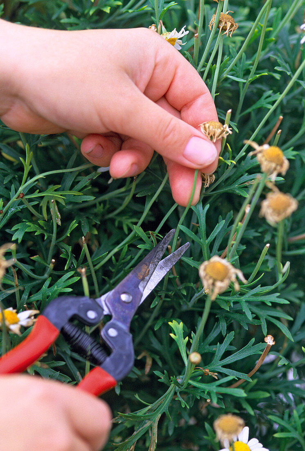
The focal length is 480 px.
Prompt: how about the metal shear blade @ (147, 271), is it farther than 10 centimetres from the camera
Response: Yes

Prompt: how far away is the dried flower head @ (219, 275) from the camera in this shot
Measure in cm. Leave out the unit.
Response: 23.4

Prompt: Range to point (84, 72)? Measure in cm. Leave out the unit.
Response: 28.4

